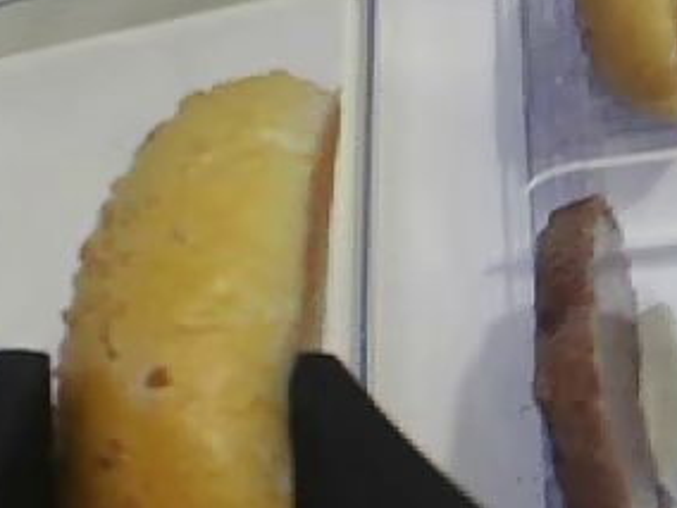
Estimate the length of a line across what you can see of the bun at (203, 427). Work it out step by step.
Actual size ≈ 2.2 cm
Opposite edges: (60, 419), (286, 433)
Apparent size = √((286 − 60)² + (433 − 419)²) = 226 px
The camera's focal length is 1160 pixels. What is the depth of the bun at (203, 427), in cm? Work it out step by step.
Depth = focal length × actual size ÷ apparent size = 1160 × 2.2 ÷ 226 = 11.3 cm
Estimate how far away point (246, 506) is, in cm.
10.2
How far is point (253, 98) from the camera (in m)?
0.13
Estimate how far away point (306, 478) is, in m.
0.10
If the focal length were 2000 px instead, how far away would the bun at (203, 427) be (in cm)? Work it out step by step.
Depth = focal length × actual size ÷ apparent size = 2000 × 2.2 ÷ 226 = 19.5 cm
